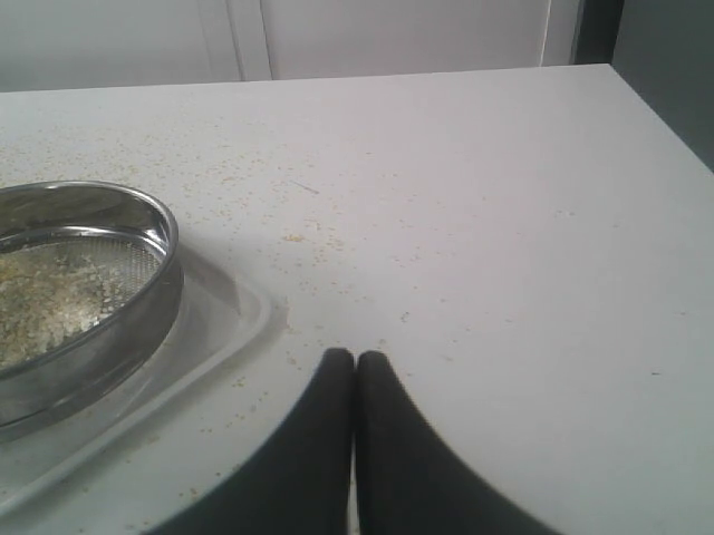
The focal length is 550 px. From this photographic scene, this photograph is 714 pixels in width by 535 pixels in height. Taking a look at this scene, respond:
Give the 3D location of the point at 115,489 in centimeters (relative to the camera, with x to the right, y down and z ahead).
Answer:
(-11.3, 11.6, 26.2)

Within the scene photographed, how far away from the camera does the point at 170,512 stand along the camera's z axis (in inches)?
9.91

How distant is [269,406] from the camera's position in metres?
0.29

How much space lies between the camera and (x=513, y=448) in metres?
0.27

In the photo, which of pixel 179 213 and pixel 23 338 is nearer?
pixel 23 338

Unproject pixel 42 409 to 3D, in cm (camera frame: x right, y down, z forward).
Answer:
(-15.1, 8.0, 26.8)

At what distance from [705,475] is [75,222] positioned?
0.42 metres

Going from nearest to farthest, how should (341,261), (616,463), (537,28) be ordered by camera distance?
1. (616,463)
2. (341,261)
3. (537,28)

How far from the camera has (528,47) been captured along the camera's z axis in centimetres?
96.2

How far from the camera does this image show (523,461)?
0.26m

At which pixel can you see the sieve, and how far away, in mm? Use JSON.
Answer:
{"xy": [140, 307], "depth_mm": 294}

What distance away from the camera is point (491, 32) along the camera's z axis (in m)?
0.95

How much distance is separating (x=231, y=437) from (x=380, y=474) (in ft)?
0.75

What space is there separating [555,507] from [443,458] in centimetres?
20.1

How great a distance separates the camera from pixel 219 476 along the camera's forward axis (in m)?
0.26

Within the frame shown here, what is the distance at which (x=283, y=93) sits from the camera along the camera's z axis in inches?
25.66

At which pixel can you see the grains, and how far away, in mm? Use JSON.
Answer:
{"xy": [45, 294], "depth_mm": 340}

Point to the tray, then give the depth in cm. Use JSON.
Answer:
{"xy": [224, 318], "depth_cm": 34.7}

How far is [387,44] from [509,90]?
0.40 metres

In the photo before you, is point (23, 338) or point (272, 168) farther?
point (272, 168)
